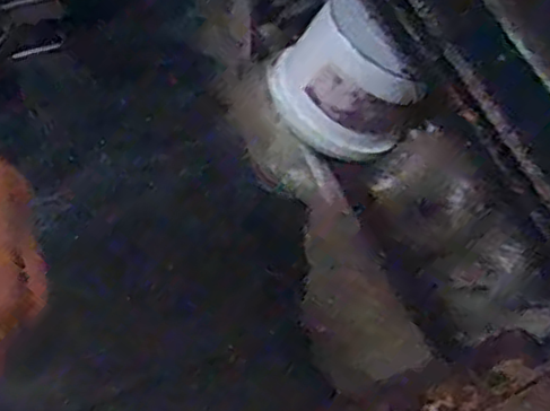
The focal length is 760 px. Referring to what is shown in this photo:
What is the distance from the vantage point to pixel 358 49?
1.083 ft

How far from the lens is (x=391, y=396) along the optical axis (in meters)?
0.39

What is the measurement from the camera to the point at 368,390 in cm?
39.8

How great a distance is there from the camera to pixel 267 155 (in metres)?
0.38

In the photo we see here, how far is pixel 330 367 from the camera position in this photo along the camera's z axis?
404mm

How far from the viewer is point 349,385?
40.0 cm
